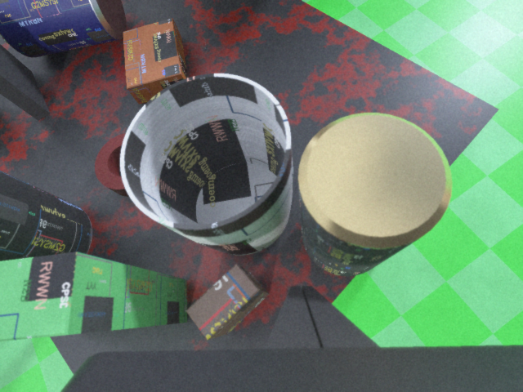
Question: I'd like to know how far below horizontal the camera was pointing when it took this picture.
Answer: 69 degrees

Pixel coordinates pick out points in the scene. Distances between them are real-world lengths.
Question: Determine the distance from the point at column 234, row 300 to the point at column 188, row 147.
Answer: 11 centimeters

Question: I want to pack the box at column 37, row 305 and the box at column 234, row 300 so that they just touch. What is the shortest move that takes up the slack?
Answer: 2 centimeters

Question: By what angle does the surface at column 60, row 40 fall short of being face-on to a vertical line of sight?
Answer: 82 degrees

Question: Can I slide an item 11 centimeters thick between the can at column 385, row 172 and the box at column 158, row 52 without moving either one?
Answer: Yes

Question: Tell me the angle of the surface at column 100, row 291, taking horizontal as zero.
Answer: 90 degrees

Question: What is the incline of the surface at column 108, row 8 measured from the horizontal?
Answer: 90 degrees

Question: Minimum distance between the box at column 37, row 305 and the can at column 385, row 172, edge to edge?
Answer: 10 centimeters

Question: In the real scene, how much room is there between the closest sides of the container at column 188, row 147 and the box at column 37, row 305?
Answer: 3 centimeters

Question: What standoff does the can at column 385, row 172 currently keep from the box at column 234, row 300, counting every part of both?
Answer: 4 centimeters

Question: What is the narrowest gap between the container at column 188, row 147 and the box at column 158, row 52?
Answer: 10 centimeters

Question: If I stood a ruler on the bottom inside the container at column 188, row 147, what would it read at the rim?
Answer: 10 centimeters

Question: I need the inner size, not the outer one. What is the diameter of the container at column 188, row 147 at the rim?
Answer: 9 centimeters

